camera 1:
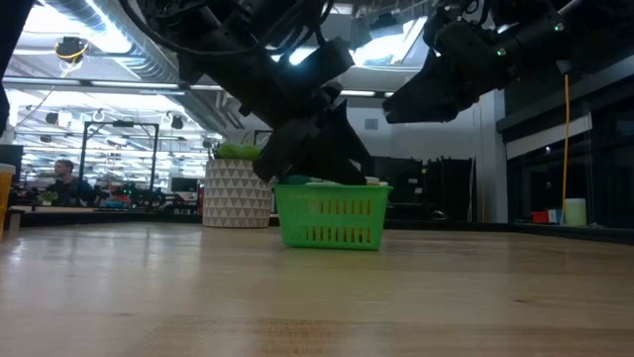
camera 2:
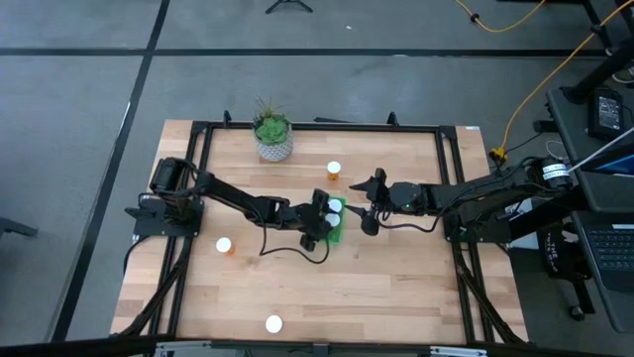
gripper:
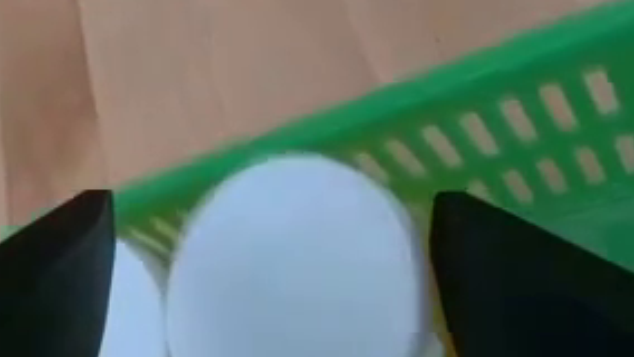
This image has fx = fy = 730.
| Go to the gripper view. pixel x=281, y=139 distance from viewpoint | 14.2 cm |
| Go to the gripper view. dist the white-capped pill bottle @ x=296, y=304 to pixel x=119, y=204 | 6.0 cm |
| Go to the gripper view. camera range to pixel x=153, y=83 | 23.5 cm |
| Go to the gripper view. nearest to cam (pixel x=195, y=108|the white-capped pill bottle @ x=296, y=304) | the white-capped pill bottle @ x=296, y=304 |
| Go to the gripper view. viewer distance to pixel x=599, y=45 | 12.2 cm |
